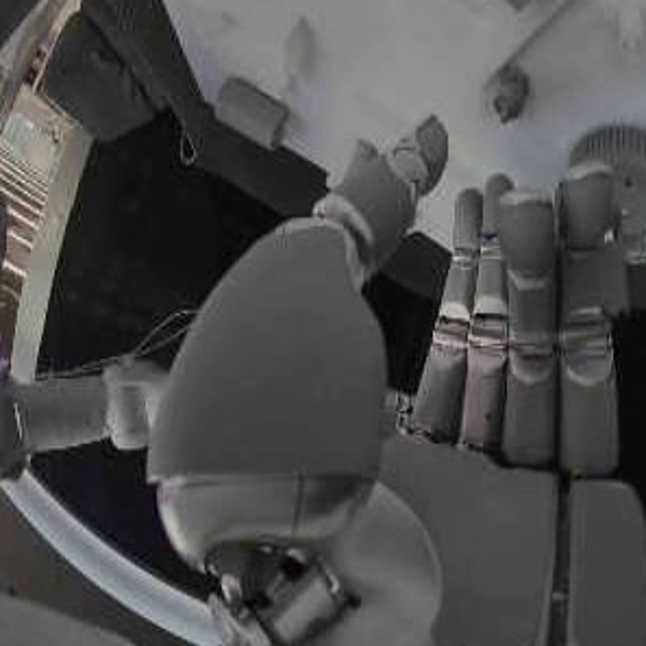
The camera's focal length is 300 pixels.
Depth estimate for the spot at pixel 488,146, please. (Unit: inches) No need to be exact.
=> 5 in.
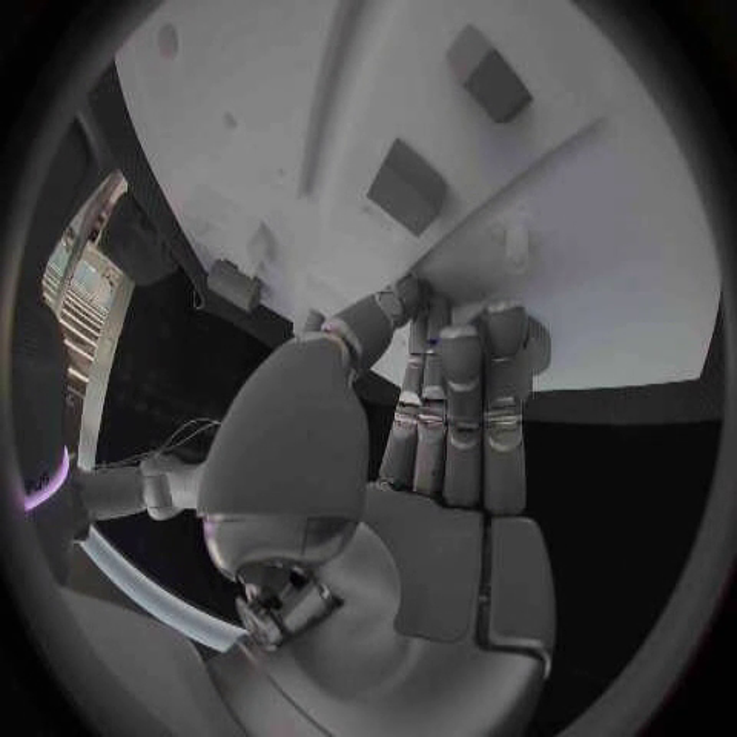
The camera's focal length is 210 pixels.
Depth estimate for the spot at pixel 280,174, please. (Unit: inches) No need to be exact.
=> 3 in.
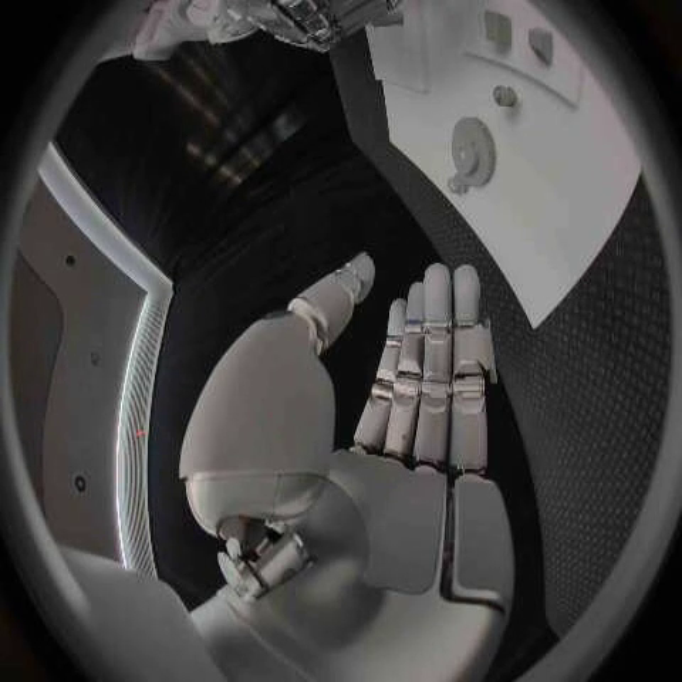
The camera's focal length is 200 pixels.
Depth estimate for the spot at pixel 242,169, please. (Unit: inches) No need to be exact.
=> 41 in.
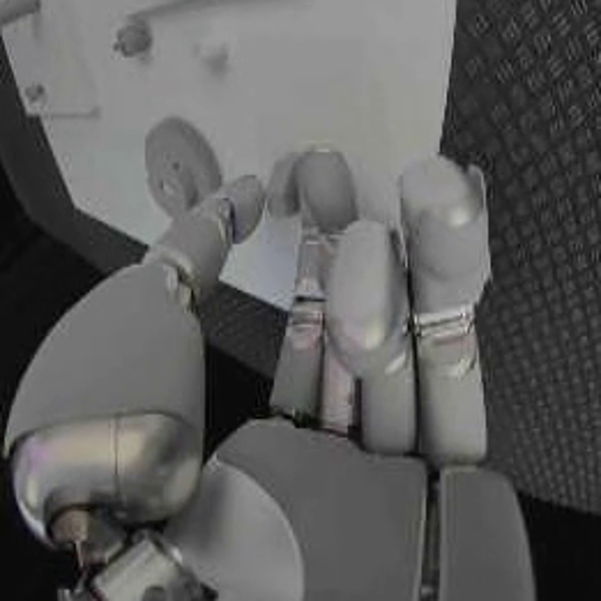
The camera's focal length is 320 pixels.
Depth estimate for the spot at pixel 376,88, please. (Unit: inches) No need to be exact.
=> 4 in.
